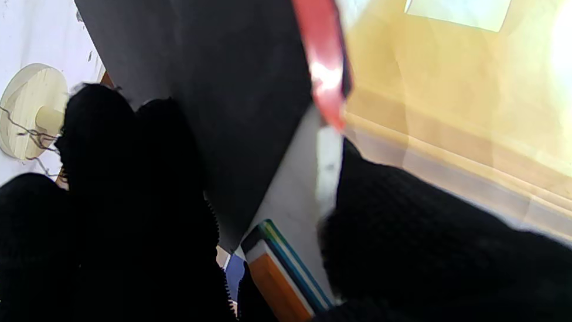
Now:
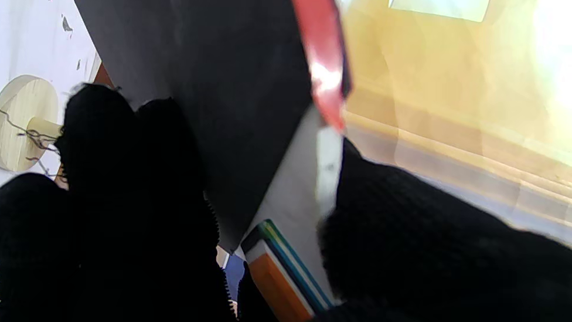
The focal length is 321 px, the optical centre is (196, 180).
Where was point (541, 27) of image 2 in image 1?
[559, 40]
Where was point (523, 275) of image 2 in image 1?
on the gripper
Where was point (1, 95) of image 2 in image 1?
[11, 83]
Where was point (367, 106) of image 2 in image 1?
[378, 112]
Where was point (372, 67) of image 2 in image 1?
[384, 73]
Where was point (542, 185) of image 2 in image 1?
[552, 200]
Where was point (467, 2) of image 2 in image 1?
[485, 10]
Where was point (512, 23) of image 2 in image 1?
[529, 34]
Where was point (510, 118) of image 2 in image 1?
[523, 130]
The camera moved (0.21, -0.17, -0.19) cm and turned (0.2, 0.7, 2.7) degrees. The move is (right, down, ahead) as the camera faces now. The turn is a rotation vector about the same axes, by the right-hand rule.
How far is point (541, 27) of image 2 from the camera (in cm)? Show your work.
Match in image 1: (559, 40)
Lens distortion: too large to triangulate
Depth by eye: about 53.7 cm
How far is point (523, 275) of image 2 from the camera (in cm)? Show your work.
Match in image 1: it moves with the camera, so can't triangulate
Depth by eye: about 4.9 cm
